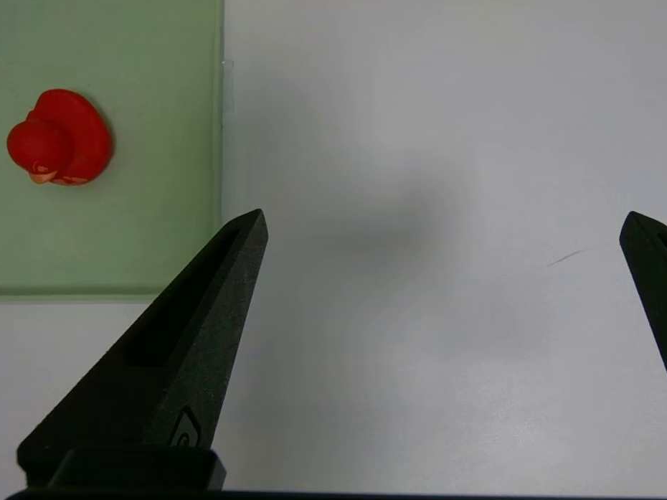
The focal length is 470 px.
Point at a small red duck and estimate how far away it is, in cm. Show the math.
Location: (58, 143)
Edge pixels: (29, 174), (95, 109)
Span in the image = sqrt((95 - 29)**2 + (174 - 109)**2) = 93 px
Real span ~ 4.8 cm
Depth = focal length * real span / span in the image = 470 * 4.8 / 93 = 24.3 cm
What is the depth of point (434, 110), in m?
0.277
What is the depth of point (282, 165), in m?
0.273
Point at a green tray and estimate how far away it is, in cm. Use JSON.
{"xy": [100, 238], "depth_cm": 26.6}
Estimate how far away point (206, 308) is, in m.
0.082
